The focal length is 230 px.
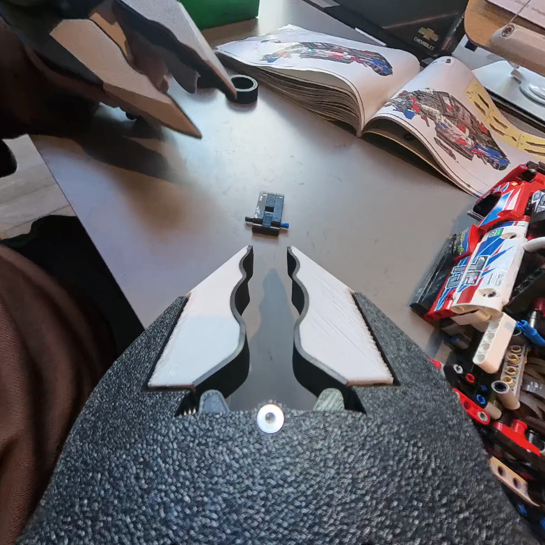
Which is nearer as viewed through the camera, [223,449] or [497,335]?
[223,449]

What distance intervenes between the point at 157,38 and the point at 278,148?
0.136 metres

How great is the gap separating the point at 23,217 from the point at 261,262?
1.280 metres

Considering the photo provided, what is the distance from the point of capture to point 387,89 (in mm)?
297

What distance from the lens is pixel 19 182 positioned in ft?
3.340

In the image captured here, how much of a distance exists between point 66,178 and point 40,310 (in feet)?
0.401

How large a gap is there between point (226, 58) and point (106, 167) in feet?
0.831

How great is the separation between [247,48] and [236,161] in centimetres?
22.4

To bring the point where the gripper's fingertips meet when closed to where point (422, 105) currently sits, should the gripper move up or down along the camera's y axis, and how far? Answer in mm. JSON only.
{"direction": "up", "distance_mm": 183}

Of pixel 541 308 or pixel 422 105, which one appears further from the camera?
pixel 422 105

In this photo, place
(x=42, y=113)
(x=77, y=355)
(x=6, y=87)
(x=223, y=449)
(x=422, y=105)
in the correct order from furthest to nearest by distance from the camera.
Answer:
1. (x=422, y=105)
2. (x=42, y=113)
3. (x=6, y=87)
4. (x=77, y=355)
5. (x=223, y=449)

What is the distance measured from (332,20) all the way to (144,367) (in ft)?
2.270

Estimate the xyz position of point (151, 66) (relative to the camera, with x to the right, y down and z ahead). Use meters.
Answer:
(-0.104, -0.178, 0.198)

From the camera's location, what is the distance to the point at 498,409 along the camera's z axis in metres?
0.131

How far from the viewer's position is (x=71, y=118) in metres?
0.246

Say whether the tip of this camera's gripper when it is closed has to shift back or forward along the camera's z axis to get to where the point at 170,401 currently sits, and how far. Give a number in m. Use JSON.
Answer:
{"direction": "back", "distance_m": 0.094}

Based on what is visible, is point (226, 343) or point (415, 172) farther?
point (415, 172)

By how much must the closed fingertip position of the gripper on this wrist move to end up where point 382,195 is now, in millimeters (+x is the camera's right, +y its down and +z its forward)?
(118, -68, 92)

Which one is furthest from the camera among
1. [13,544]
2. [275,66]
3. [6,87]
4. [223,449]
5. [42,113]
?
[275,66]

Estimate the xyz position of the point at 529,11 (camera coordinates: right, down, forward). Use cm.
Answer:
(33.1, -33.7, 29.5)

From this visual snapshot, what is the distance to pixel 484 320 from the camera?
0.146 m

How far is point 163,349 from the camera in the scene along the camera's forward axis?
7.2 cm

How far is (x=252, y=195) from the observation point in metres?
0.226

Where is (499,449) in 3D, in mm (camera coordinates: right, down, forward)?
(122, 95, 123)

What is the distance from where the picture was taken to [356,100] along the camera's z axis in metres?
0.266

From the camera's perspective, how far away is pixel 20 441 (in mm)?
126

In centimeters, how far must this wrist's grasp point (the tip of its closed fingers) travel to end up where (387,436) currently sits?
11.8
